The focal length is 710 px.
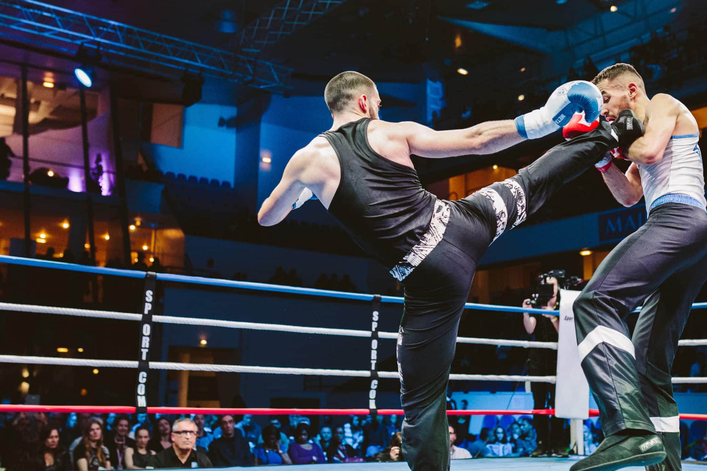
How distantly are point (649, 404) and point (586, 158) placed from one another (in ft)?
2.40

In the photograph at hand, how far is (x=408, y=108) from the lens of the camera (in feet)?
58.3

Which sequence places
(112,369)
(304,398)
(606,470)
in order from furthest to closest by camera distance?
(304,398) → (112,369) → (606,470)

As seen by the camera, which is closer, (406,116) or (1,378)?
(1,378)

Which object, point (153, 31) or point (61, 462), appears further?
point (153, 31)

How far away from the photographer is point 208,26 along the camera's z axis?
14.1 meters

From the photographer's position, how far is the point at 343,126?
2103 millimetres

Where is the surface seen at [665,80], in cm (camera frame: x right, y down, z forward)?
(524, -260, 1174)

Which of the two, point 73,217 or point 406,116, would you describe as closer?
point 73,217

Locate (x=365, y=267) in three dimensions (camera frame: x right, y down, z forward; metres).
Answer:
(0.29, 0.76, 17.00)

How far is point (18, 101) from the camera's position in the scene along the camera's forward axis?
53.9 feet

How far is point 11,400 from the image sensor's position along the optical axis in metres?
10.7

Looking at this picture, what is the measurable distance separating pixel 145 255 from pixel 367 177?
44.3 feet

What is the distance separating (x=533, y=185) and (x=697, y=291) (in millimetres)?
609

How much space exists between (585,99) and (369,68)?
50.1 feet

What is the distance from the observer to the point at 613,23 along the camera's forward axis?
14.2 metres

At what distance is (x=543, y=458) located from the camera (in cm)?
420

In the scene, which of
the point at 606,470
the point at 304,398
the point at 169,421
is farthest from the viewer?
the point at 304,398

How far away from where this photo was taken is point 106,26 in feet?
44.0

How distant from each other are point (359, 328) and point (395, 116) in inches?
254

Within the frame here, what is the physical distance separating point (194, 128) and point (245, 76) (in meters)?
4.01

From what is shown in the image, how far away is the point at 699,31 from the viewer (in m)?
11.6

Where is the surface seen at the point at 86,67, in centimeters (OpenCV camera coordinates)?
(-505, -319, 1361)
